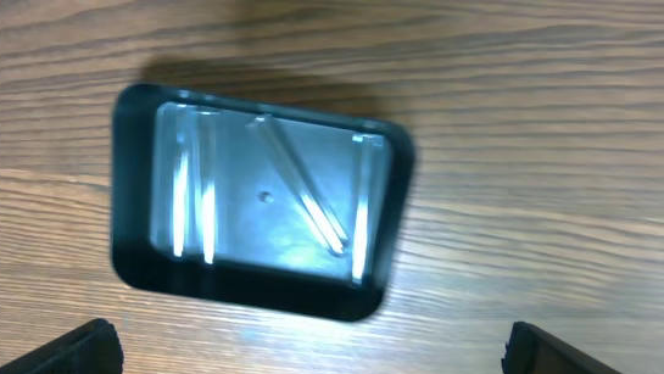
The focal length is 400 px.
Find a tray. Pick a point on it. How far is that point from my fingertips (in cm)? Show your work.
Where the fingertips would meet: at (312, 345), depth ≈ 9.9 cm
Tray: at (134, 256), depth ≈ 28.1 cm
Ahead = object depth - fingertip depth = 28.1 - 9.9 = 18.2 cm
Right of the fingertips ≈ -12.5 cm
Down from the fingertips ≈ -0.7 cm
Straight-line distance = √(ahead² + right² + down²) = √(18.2² + (-12.5)² + (-0.7)²) = 22.1 cm
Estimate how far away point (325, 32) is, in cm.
25.9
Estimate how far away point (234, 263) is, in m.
0.30
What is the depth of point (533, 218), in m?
0.29
